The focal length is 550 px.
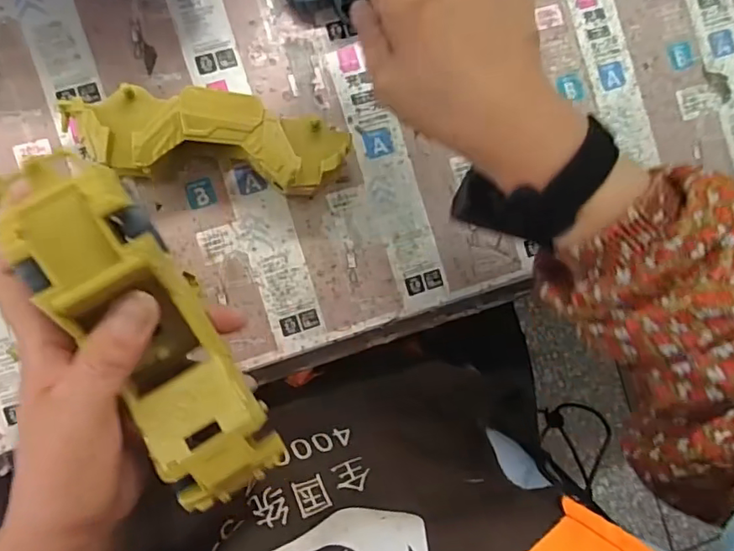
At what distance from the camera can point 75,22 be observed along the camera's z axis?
368 mm

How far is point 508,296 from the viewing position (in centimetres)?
42.8

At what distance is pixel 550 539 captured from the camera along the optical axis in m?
0.23

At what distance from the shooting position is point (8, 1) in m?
0.36

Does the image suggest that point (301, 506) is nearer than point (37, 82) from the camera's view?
Yes

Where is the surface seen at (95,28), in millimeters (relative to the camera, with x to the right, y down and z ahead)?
(-184, -166, 371)

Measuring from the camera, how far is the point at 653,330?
0.29m

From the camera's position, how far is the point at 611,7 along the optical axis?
448 mm

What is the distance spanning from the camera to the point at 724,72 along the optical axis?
45.6 centimetres

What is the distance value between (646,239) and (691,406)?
0.10 metres

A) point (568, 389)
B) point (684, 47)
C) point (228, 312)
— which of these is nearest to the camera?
point (228, 312)

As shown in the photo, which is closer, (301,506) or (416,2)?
(416,2)

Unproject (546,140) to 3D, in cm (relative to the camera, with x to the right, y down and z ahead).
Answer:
(8.7, -6.6, 28.5)

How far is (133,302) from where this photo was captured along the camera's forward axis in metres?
0.23

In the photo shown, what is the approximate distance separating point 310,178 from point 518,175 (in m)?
0.13

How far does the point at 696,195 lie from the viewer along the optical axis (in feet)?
0.95

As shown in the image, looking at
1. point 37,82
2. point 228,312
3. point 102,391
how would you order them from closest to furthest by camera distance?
point 102,391 < point 228,312 < point 37,82

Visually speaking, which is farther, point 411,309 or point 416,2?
point 411,309

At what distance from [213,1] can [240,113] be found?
114 mm

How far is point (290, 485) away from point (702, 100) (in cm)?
41.8

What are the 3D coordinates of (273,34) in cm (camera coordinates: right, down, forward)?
(-6.8, -16.9, 39.7)

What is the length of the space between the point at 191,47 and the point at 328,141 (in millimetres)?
125

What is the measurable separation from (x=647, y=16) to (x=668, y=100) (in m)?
0.07
